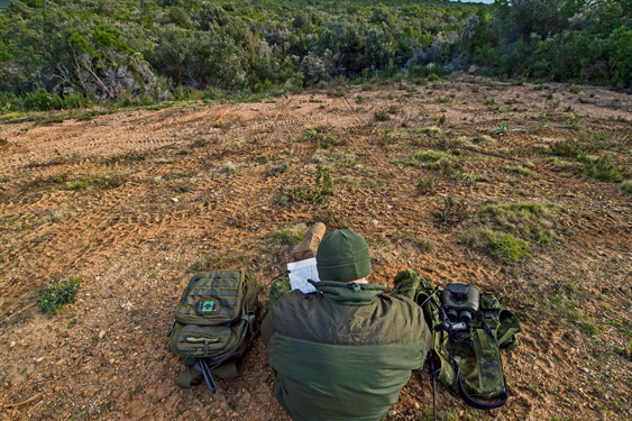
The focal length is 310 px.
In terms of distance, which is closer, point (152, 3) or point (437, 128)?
point (437, 128)

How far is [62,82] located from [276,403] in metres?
14.9

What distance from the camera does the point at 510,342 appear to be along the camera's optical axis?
256 centimetres

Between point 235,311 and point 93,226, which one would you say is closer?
point 235,311

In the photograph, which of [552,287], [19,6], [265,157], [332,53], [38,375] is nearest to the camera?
[38,375]

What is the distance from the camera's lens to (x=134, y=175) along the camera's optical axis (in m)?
5.90

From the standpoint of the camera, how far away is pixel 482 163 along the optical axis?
6.15m

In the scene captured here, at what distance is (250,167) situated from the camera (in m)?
6.22

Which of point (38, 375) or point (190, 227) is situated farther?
point (190, 227)

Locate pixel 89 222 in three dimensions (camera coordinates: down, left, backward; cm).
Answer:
(18, 329, -445)

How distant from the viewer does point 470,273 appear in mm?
3439

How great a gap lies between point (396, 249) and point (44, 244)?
453 cm

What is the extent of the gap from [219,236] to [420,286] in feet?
8.60

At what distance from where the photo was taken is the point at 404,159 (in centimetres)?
643

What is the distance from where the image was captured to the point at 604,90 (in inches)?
468

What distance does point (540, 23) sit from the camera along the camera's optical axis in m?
17.0

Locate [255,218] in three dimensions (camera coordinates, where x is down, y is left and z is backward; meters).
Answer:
(0.11, 0.89, -4.55)

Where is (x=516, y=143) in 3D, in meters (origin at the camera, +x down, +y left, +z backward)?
(-1.53, -4.54, -7.16)

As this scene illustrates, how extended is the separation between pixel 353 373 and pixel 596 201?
16.6ft

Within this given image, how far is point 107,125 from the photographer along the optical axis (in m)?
9.02

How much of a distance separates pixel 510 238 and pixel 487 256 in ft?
1.31

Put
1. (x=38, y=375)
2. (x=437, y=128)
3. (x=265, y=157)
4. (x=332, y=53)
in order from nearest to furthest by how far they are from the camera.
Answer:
(x=38, y=375), (x=265, y=157), (x=437, y=128), (x=332, y=53)

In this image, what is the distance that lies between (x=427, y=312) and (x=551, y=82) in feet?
51.9
